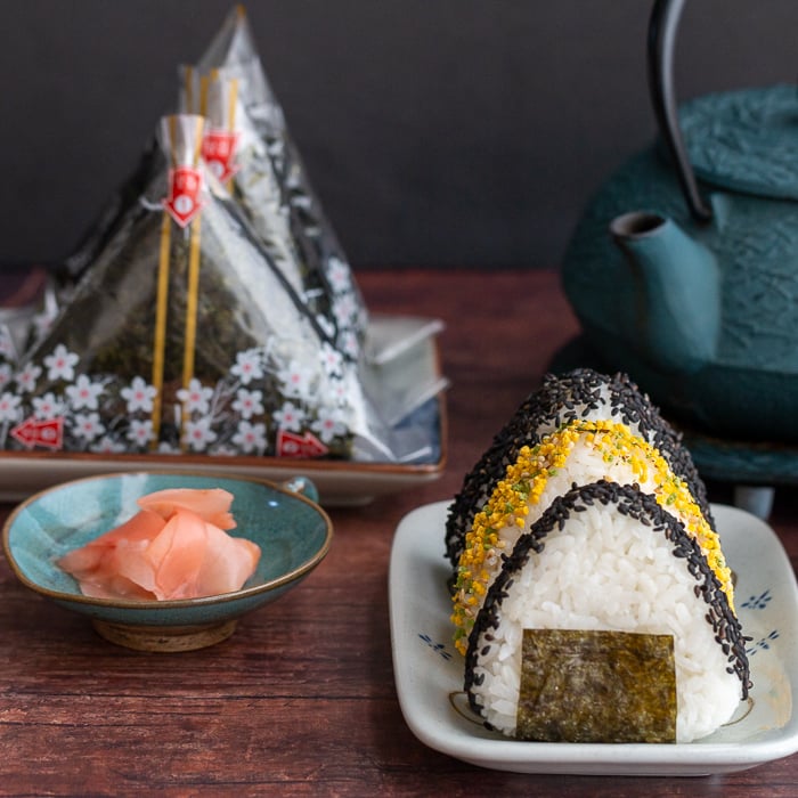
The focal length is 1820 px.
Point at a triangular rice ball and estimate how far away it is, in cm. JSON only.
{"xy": [607, 594], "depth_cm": 52.5}
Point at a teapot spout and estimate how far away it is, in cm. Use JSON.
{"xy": [670, 291], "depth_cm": 67.2}
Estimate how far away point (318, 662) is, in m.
0.600
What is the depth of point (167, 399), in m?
0.692
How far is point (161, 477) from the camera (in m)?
0.651
